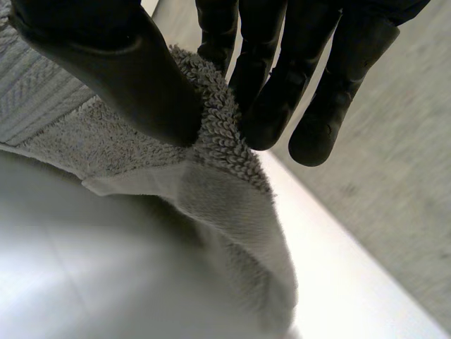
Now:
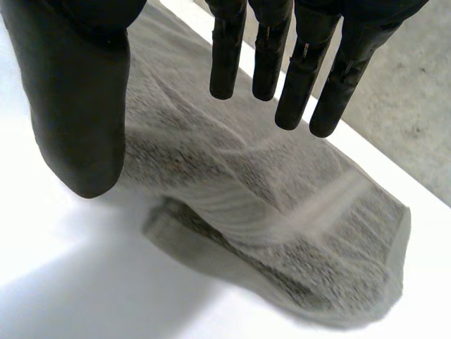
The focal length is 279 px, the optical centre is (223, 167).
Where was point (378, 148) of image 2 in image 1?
[319, 201]
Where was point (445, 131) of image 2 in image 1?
[375, 192]
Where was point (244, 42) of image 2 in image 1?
hidden
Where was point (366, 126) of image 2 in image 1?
[309, 179]
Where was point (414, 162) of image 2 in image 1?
[349, 217]
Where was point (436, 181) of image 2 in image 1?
[368, 237]
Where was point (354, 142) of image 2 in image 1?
[293, 196]
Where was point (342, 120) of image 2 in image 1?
[288, 171]
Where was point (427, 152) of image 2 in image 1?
[360, 209]
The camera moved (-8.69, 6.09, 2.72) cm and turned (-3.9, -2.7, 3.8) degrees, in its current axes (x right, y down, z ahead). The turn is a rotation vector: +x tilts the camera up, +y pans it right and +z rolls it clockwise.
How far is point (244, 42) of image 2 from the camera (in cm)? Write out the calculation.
In image 1: hidden, so can't triangulate
Depth by eye ≈ 75.2 cm
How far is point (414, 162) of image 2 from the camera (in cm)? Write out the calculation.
In image 1: (349, 217)
Lens distortion: small
Without the rotation = (349, 217) rotated by (3.9, 2.7, -3.8) degrees = (366, 190)
Disparity in x = 366 - 414 = -48 px
Pixels from centre = 366 - 223 = 143 px
Depth = (focal length × move right - pixels from centre × move ahead) / disparity = (279 × (-8.69) - 143 × 2.72) / (-48) = (-2424.51 - 388.96) / (-48) = -2813.47 / (-48) = 58.6 cm
